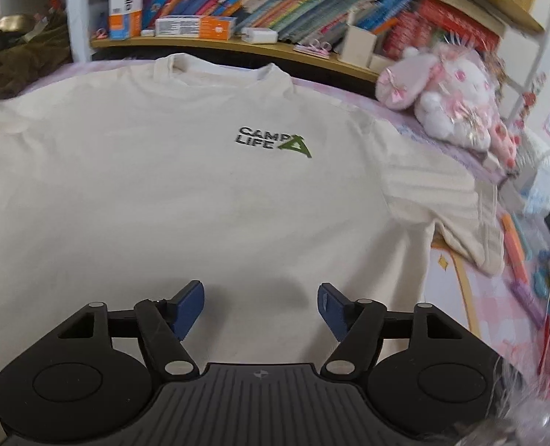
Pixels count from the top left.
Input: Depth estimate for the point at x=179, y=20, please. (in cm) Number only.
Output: 37.6
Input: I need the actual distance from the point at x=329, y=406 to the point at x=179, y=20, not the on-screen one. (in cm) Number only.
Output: 55.3
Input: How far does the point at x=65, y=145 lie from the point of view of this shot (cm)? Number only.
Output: 22.5
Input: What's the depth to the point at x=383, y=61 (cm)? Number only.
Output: 40.9
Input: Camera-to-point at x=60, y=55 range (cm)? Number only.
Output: 35.3
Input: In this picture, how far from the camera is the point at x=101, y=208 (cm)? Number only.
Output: 18.4
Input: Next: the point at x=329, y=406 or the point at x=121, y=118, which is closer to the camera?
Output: point at x=329, y=406
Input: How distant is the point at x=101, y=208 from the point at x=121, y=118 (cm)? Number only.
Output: 14.2
